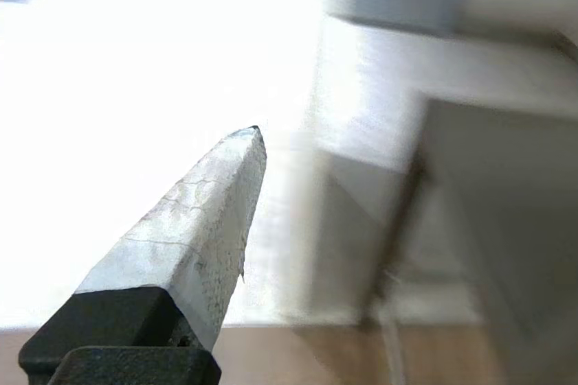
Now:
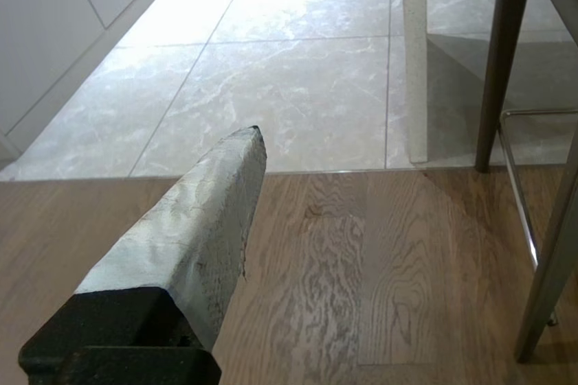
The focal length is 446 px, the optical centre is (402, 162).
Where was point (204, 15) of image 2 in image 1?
[59, 87]
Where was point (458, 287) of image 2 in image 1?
out of view
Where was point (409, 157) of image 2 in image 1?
[286, 309]
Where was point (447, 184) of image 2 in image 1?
[322, 347]
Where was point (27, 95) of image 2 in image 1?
out of view
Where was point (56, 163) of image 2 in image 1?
out of view
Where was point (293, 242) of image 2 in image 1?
out of view
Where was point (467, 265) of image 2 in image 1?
out of view
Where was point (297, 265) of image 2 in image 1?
out of view
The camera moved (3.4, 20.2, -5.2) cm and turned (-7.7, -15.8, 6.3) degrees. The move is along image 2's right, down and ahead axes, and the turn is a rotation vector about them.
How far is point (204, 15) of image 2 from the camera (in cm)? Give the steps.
Match in image 1: (59, 87)
Lens distortion: too large to triangulate
Depth ≈ 157.6 cm
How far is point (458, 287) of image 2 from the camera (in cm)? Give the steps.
Match in image 1: out of view, so can't triangulate
Depth ≈ 81.3 cm
